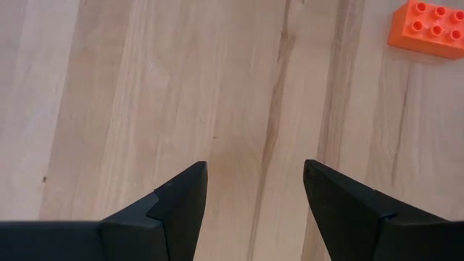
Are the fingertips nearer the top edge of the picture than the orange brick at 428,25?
no
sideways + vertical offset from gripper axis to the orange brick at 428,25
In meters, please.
0.150 meters right, 0.074 meters up
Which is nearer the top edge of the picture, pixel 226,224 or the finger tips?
the finger tips
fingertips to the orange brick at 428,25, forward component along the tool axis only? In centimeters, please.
11.5 centimeters
